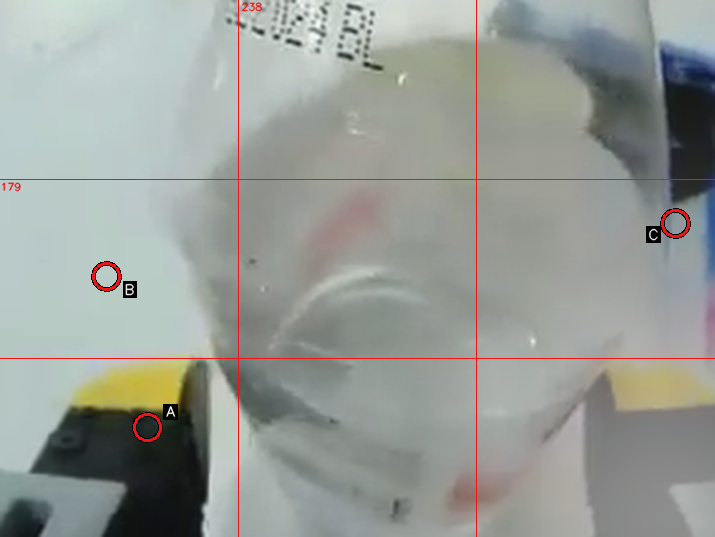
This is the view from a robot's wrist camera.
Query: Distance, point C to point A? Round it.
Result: The distance is about 0.22 m.
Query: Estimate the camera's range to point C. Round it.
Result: 0.21 m or so.
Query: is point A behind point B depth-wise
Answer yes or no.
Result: No
